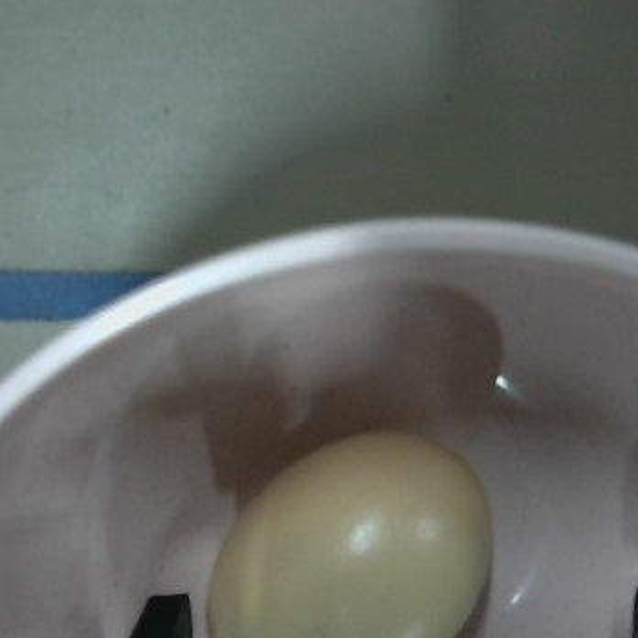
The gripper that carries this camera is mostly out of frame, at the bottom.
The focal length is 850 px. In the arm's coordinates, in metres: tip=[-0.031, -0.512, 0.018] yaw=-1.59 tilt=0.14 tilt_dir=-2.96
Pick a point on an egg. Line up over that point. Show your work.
Egg: pixel (351, 594)
Where the gripper would land: (408, 625)
Offset right in the picture ≈ -0.010 m
Offset up in the picture ≈ 0.016 m
Picture right, in the arm's axes = (cos(yaw), sin(yaw)) = (cos(-1.59), sin(-1.59)) = (-0.019, -1.000)
Picture up, in the arm's axes = (-sin(yaw), cos(yaw)) = (1.000, -0.019)
Move = offset right * picture right + offset up * picture up = -0.010 * (-0.019, -1.000) + 0.016 * (1.000, -0.019) = (0.016, 0.010) m
Goal = tip + move = (-0.031, -0.512) + (0.016, 0.010) = (-0.015, -0.502) m
Length of the move = sqrt(0.016^2 + 0.010^2) = 0.019 m
Lined up before moving (within 0.02 m)? 0.019 < 0.02, so yes
